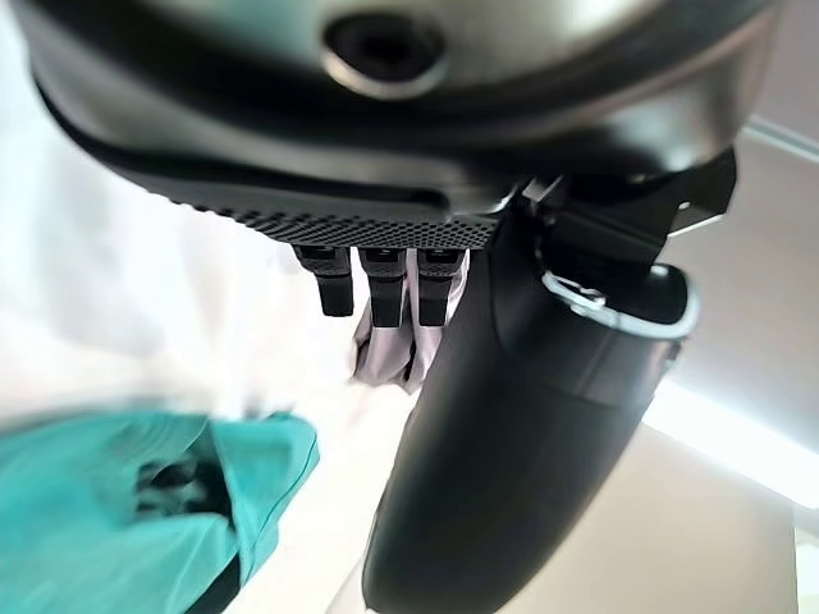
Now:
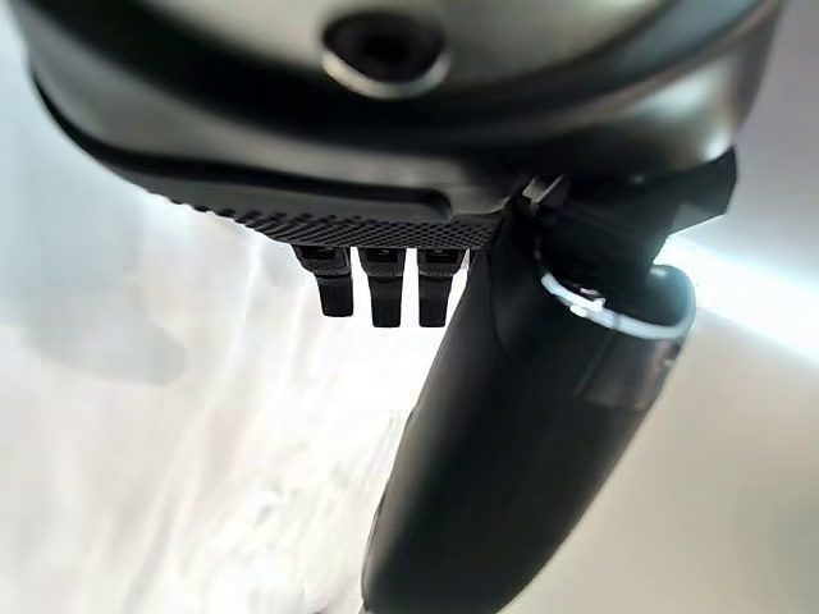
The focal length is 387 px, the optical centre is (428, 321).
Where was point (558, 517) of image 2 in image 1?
on the gripper
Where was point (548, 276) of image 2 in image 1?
on the gripper
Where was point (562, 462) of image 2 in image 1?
on the gripper
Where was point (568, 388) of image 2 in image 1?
on the gripper
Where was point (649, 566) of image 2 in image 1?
out of view
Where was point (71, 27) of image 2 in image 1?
on the gripper
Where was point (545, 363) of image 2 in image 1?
on the gripper
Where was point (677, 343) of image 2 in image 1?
on the gripper
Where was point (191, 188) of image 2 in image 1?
on the gripper
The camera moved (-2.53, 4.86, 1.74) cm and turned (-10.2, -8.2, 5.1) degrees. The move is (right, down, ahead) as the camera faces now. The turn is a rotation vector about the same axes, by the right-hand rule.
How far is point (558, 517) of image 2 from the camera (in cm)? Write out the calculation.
In image 1: it moves with the camera, so can't triangulate
Depth by eye ≈ 7.2 cm
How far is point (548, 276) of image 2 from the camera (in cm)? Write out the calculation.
In image 1: it moves with the camera, so can't triangulate
Depth by eye ≈ 6.0 cm
